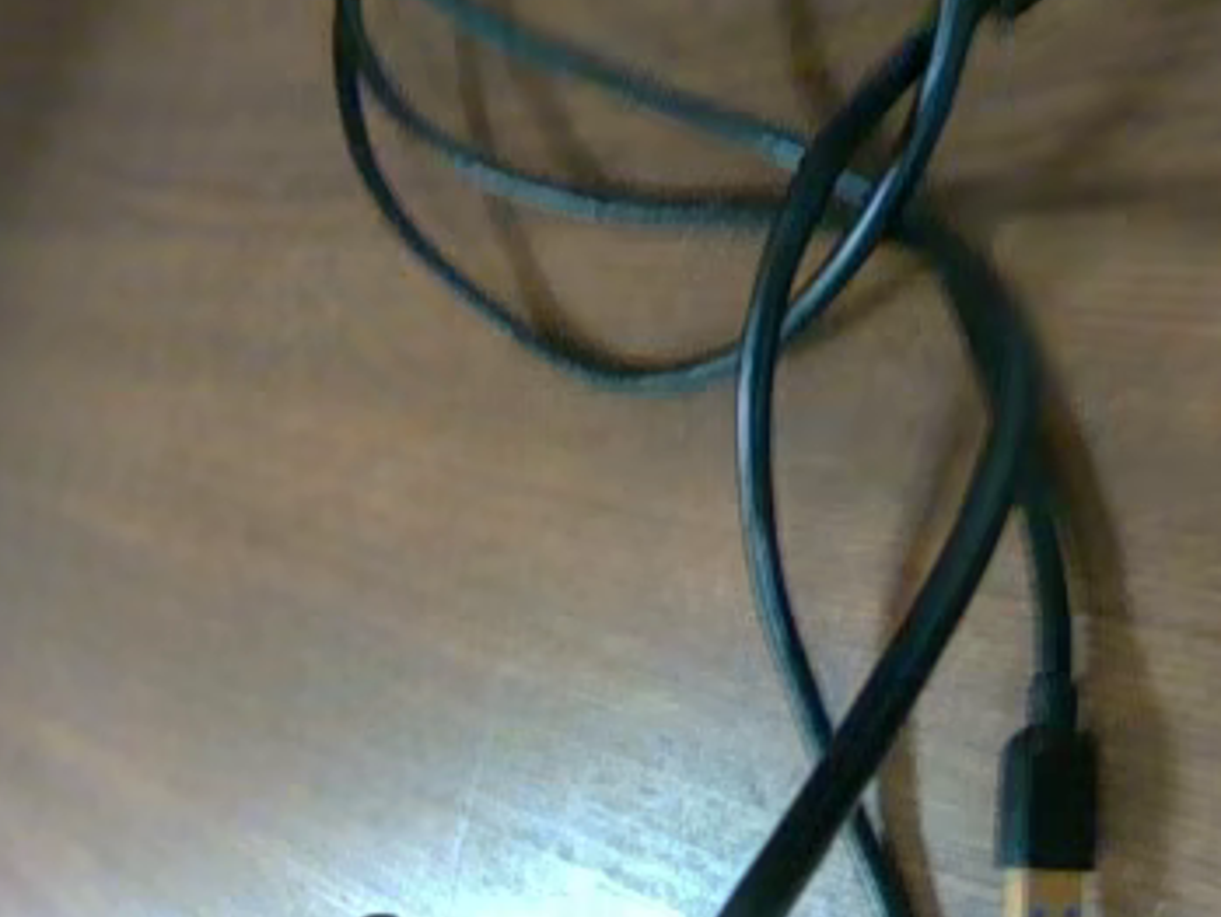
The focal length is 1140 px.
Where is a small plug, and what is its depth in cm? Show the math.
Pixel: (1051, 799)
Endpoints: (998, 840), (1096, 840)
Apparent size = 1096 - 998 = 98 px
Actual size: about 1.4 cm
Depth = focal length * actual size / apparent size = 1140 * 1.4 / 98 = 16.3 cm
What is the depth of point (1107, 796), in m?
0.171
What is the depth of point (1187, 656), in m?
0.166
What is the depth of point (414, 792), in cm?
27.0
